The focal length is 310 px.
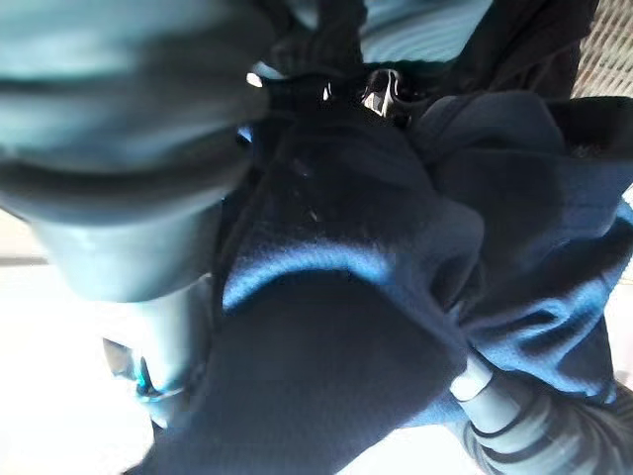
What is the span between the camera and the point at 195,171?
5.5cm

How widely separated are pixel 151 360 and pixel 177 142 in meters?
0.050

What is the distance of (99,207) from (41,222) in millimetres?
10

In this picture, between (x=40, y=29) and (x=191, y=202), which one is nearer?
(x=40, y=29)

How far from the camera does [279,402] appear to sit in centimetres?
6.3

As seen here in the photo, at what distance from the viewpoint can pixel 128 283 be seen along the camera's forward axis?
0.209 feet

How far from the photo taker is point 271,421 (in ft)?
0.204

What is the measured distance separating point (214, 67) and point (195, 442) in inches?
2.73

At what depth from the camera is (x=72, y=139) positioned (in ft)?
0.151

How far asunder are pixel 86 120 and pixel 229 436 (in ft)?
0.200

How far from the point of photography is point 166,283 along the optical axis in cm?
6.7

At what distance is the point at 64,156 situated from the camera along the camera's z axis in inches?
1.88

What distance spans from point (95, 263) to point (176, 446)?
4.0 centimetres

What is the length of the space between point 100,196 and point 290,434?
55 mm

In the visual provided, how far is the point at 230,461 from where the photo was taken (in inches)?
2.45

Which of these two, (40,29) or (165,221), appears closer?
(40,29)

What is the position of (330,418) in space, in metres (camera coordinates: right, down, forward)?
(0.006, 0.033, 0.062)

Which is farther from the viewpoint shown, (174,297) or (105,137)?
(174,297)

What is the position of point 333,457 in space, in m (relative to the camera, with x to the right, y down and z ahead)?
(0.006, 0.040, 0.061)

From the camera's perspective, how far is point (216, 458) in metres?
0.062

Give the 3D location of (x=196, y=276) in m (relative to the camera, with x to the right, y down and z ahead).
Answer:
(-0.023, 0.005, 0.069)
